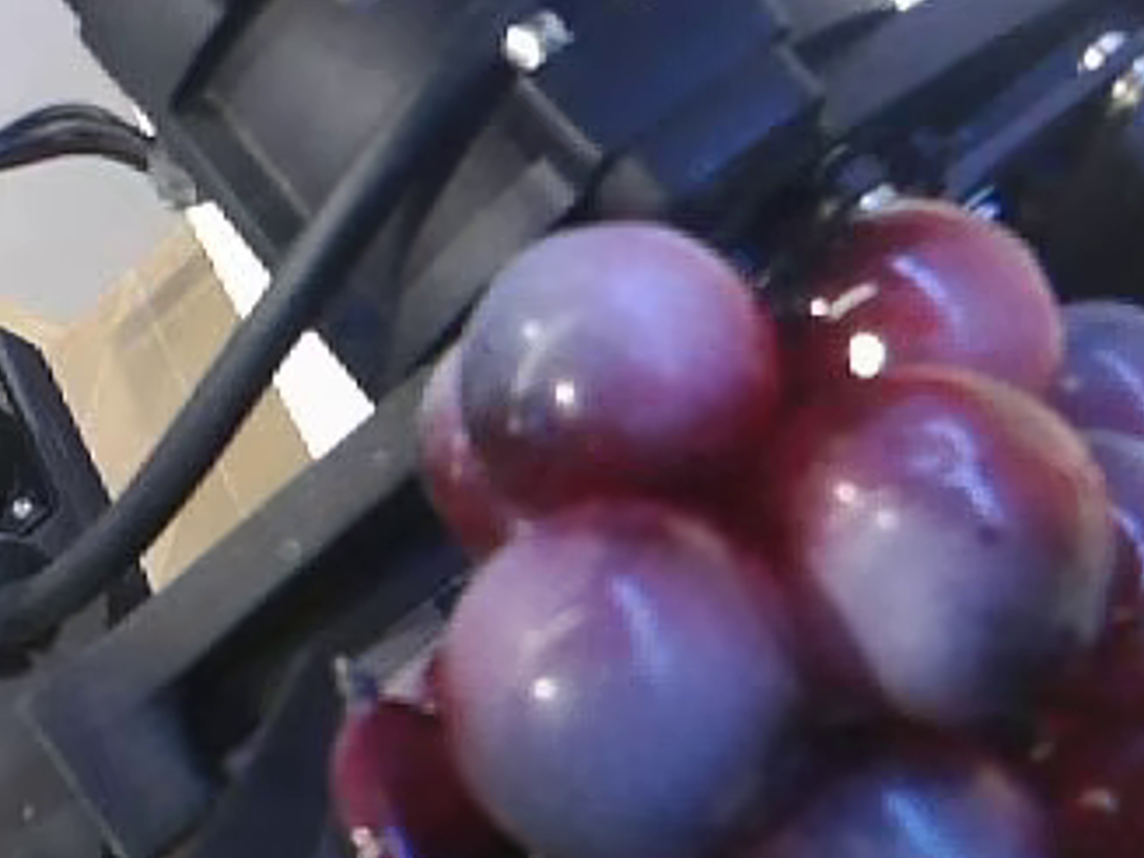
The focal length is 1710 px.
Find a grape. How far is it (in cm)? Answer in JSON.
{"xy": [624, 702], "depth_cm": 7.8}
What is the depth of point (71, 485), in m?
0.570
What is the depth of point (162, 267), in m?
1.700
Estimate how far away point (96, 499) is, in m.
0.571
